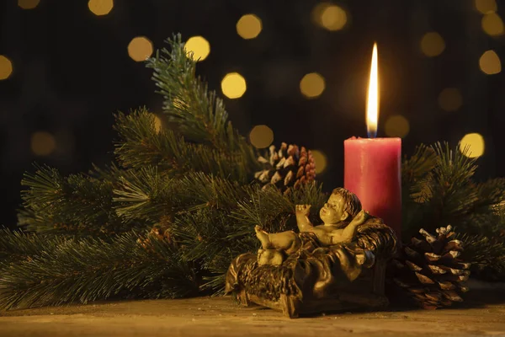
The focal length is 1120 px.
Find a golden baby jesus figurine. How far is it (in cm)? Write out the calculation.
Pixel: (326, 232)
Opposite edges: (258, 253), (360, 206)
Span in pixels = sqrt((360 - 258)^2 + (253 - 206)^2) = 112 px
Actual span ≈ 7.6 cm
Distance from the camera = focal length * actual span / span in pixels = 1120 * 7.6 / 112 = 76.0 cm
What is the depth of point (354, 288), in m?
0.736
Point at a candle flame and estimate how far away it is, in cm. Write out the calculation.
Pixel: (373, 97)
Opposite edges: (371, 137), (375, 43)
Span in pixels = sqrt((375 - 371)^2 + (137 - 43)^2) = 94 px
Actual span ≈ 6.9 cm
Distance from the camera = focal length * actual span / span in pixels = 1120 * 6.9 / 94 = 82.2 cm
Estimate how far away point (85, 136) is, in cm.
120.5
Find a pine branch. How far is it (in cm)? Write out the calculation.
Pixel: (196, 104)
Opposite edges: (157, 51), (250, 173)
Span in pixels = sqrt((250 - 157)^2 + (173 - 51)^2) = 153 px
Actual span ≈ 12.3 cm
Distance from the camera = focal length * actual span / span in pixels = 1120 * 12.3 / 153 = 90.0 cm
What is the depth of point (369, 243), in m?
0.734
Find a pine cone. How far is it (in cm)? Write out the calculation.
Pixel: (431, 270)
Opposite edges: (414, 302), (451, 227)
Span in pixels = sqrt((451 - 414)^2 + (302 - 227)^2) = 84 px
Actual span ≈ 5.8 cm
Distance from the camera = focal length * actual span / span in pixels = 1120 * 5.8 / 84 = 77.3 cm
